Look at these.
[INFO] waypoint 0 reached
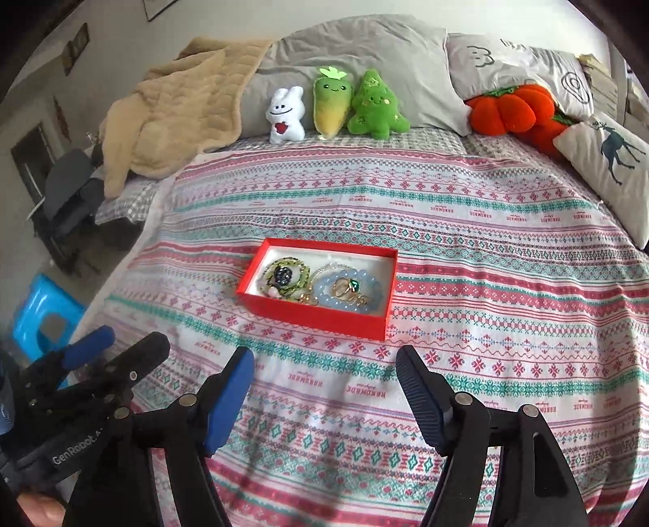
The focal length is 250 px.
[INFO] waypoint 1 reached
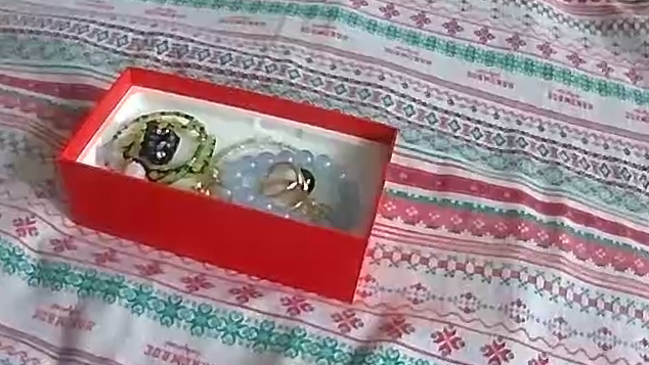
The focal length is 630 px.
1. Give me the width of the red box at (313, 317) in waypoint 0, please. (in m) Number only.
0.107
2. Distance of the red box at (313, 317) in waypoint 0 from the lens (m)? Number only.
0.276
